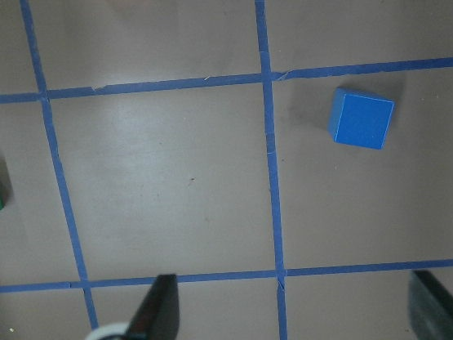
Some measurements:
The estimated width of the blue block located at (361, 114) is 0.06 m.
